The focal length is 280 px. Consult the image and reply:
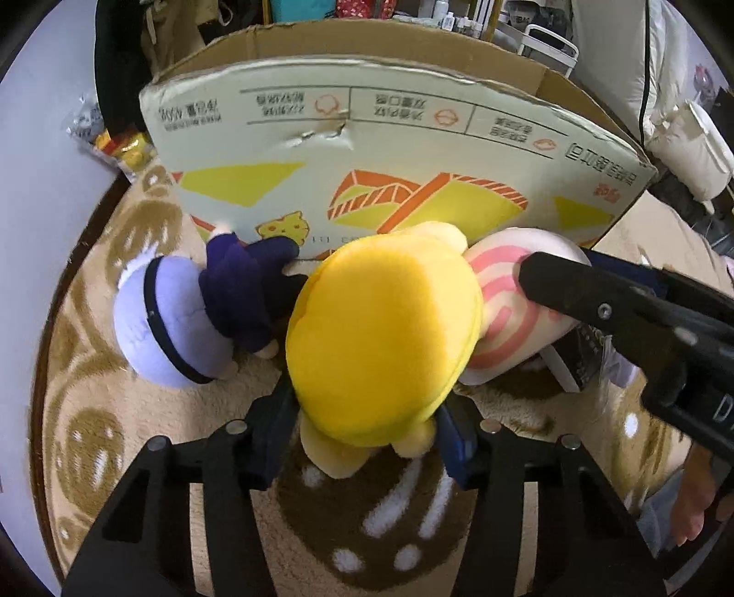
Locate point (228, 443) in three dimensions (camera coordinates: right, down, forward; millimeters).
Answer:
(-39, 41, 67)

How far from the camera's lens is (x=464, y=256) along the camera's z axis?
0.119 metres

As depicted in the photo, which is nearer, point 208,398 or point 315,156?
point 315,156

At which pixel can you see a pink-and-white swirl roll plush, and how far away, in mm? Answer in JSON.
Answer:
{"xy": [509, 316], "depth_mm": 100}

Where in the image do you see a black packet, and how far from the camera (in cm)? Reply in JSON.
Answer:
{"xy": [580, 362], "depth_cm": 13.0}

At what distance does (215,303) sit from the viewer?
108mm

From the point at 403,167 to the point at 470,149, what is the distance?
2.7 cm

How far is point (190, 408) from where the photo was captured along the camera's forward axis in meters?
0.124

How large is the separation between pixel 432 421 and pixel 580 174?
0.403 feet

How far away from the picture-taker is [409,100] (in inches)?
2.88

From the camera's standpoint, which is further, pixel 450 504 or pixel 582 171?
pixel 450 504

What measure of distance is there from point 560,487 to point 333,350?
0.085 metres

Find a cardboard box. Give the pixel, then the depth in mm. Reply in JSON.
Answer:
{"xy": [394, 137], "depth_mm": 88}

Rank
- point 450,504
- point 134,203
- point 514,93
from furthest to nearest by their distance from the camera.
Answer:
point 134,203 → point 450,504 → point 514,93

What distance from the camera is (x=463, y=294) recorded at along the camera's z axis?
9.3cm

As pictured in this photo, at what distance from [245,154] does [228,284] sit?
53 mm

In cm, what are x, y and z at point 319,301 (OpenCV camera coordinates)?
(-1.7, 0.1, 11.1)

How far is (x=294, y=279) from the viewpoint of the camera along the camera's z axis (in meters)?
0.127

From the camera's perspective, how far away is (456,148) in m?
0.090

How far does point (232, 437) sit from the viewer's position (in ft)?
0.228

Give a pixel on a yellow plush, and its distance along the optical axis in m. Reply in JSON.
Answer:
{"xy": [380, 340], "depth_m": 0.091}
